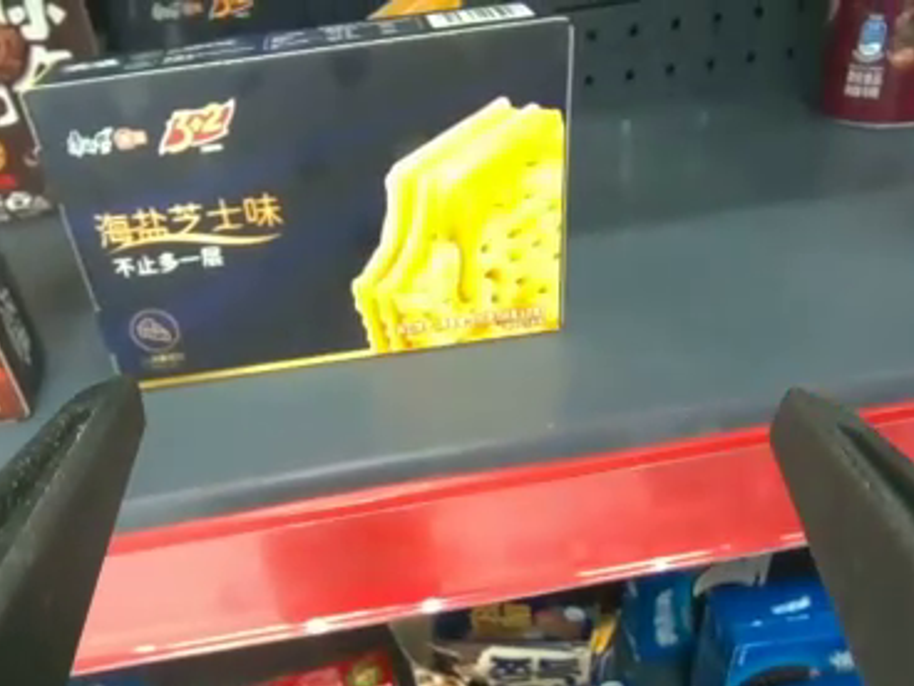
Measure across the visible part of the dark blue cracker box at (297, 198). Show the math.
Physical size ~ 16.1 cm
Endpoints: (69, 229), (567, 163)
Size in pixels = sqrt((567 - 69)**2 + (229 - 163)**2) = 502 px
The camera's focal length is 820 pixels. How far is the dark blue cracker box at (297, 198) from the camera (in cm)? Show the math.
Depth = focal length * physical size / size in pixels = 820 * 16.1 / 502 = 26.3 cm
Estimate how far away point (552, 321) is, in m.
0.301
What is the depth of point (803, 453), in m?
0.115
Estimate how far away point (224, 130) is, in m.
0.244
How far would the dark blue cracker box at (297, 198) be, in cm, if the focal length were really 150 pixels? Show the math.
Depth = focal length * physical size / size in pixels = 150 * 16.1 / 502 = 4.8 cm
